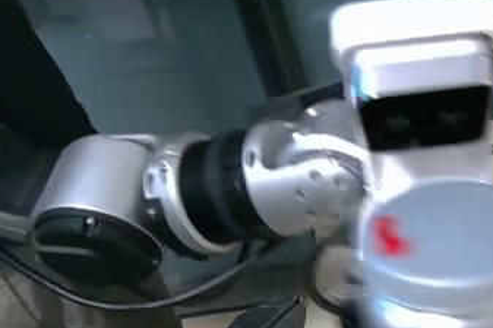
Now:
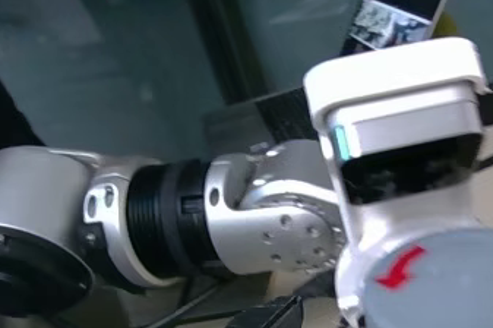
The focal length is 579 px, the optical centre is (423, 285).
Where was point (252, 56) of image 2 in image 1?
[294, 51]
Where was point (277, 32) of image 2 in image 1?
[317, 29]
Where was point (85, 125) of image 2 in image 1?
[134, 118]
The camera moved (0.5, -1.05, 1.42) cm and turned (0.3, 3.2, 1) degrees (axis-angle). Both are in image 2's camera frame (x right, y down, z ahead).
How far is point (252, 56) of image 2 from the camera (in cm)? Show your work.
Match in image 1: (294, 51)
Lens distortion: small
With the camera's turn undone = (294, 51) rotated by (-0.3, -3.2, -1) degrees = (256, 54)
Shift in x = 256 − 252 = 4 px, too small to triangulate
Depth by eye ≈ 123.1 cm
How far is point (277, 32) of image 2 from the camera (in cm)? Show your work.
Match in image 1: (317, 29)
Lens distortion: small
With the camera's turn undone = (317, 29) rotated by (-0.3, -3.2, -1) degrees = (279, 32)
Shift in x = 279 − 277 = 2 px, too small to triangulate
Depth by eye ≈ 121.2 cm
